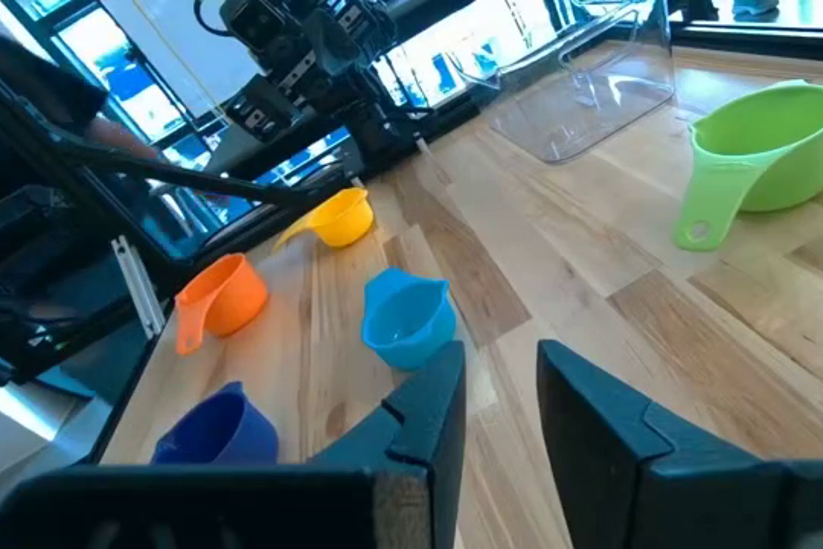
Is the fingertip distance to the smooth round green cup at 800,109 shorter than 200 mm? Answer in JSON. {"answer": false}
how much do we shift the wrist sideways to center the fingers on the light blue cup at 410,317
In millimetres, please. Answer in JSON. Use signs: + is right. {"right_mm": -47}
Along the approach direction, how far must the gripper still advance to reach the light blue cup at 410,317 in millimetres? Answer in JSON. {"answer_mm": 233}
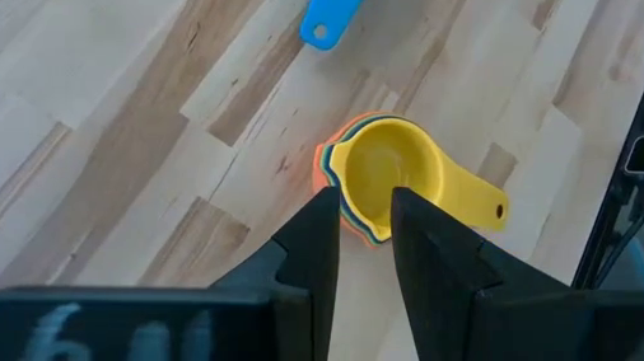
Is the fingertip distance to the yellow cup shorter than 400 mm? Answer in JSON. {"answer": true}
